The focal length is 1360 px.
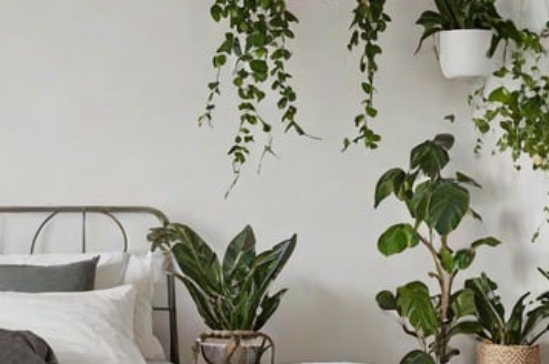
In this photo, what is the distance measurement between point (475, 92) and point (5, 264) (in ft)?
8.23

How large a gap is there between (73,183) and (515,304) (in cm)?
211

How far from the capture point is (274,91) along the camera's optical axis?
649 centimetres

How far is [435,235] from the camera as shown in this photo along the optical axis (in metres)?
6.75

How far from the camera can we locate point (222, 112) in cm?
641

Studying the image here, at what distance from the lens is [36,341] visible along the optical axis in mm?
4306

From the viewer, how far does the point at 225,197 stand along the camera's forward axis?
21.0 feet

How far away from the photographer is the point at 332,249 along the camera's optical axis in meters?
6.57

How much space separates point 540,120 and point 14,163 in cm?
237

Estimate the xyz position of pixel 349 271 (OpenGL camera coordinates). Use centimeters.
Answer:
(37, -43, -660)

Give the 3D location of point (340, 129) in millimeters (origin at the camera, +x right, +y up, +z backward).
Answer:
(322, 254, -6604)

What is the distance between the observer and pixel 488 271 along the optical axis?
6.78 m

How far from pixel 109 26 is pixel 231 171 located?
2.88 feet

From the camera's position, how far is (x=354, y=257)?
6.60m

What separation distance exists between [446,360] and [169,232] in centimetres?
143

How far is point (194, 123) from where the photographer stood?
6.36 m

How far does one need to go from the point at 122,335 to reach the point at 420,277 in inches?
82.8

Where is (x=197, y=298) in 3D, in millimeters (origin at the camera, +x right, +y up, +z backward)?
(-332, -505, -5853)
